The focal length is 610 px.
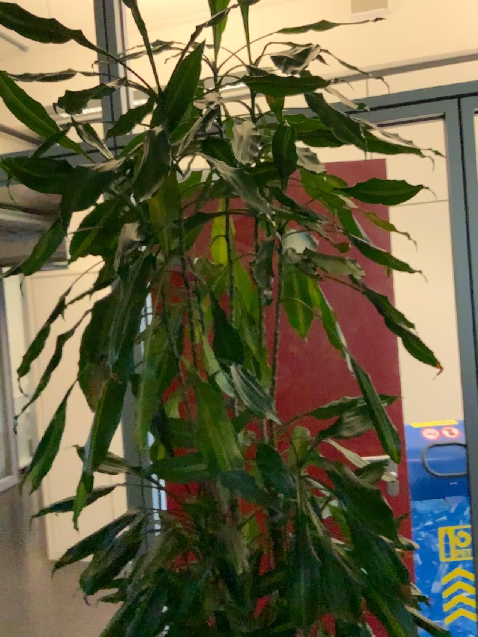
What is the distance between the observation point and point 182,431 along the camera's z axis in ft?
4.09

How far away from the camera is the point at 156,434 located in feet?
4.55

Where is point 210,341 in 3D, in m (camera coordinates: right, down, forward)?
(-0.06, 0.05, 1.22)

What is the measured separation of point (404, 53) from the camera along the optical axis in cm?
375

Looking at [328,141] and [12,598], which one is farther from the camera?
[12,598]

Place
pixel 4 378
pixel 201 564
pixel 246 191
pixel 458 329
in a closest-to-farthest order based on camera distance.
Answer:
pixel 246 191 → pixel 201 564 → pixel 458 329 → pixel 4 378

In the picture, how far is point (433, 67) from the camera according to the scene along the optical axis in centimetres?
369

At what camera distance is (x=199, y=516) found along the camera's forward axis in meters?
1.14

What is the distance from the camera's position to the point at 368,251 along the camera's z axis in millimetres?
1125

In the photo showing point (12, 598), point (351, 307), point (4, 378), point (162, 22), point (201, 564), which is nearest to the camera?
point (201, 564)

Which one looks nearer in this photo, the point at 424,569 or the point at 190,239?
the point at 190,239

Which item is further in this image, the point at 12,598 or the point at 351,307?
the point at 12,598

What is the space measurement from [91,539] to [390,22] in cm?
369

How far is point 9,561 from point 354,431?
3490mm

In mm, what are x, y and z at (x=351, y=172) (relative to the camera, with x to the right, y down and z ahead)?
(399, -519, 2133)

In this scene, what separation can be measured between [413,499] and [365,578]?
1266 millimetres

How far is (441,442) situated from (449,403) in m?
1.64

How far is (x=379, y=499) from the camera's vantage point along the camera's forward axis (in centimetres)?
91

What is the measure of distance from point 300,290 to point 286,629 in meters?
0.70

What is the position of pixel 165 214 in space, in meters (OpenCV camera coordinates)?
(-0.13, -0.18, 1.05)

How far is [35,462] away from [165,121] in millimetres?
610

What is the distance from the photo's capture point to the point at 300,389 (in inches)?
85.0

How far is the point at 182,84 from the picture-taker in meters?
1.05
